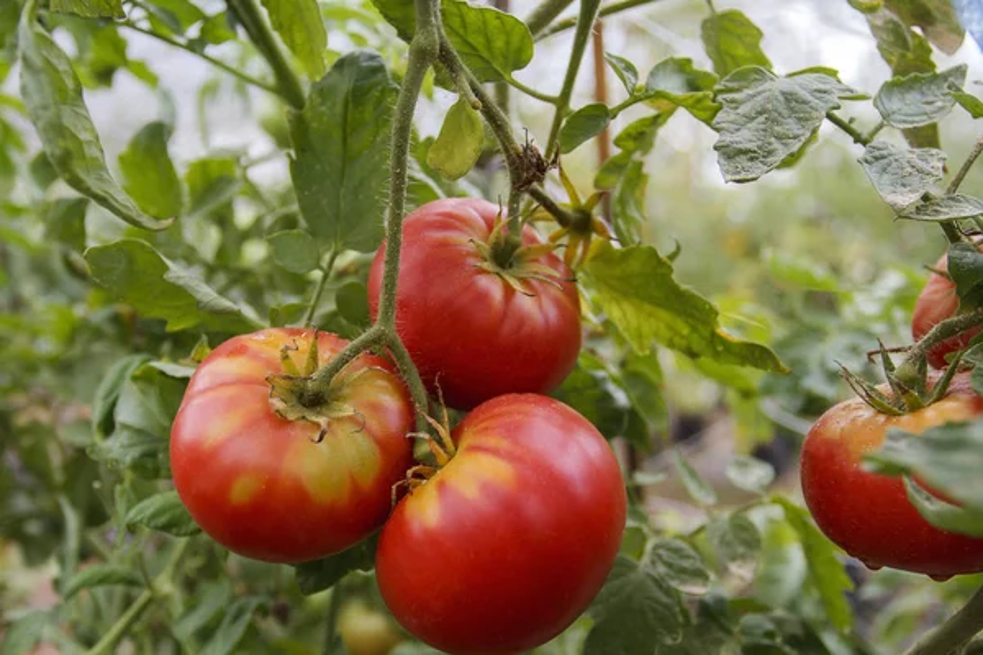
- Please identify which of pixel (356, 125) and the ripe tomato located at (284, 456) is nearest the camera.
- The ripe tomato located at (284, 456)
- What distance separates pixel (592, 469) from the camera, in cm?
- About 44.3 centimetres
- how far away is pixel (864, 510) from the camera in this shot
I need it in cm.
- About 44.4 centimetres
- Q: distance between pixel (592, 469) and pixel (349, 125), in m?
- About 0.184 metres
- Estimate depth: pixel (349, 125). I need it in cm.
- About 54.0 centimetres
